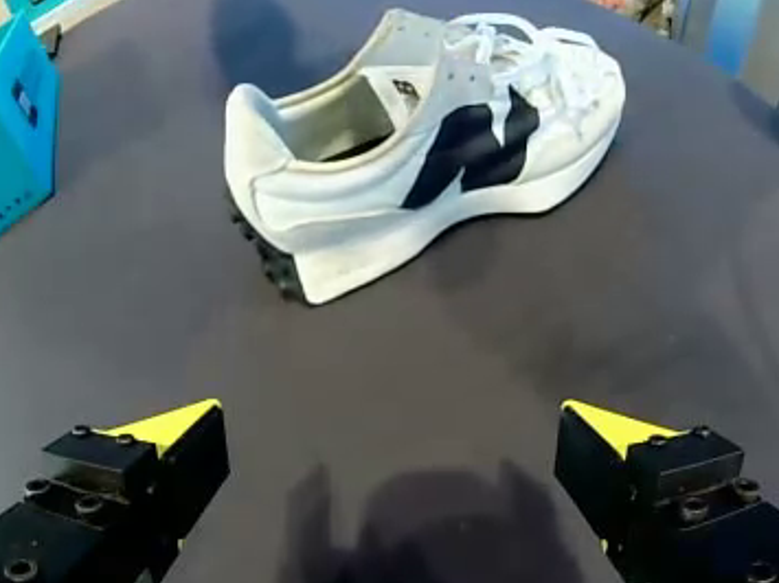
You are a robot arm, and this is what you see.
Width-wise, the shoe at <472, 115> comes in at 13 cm.
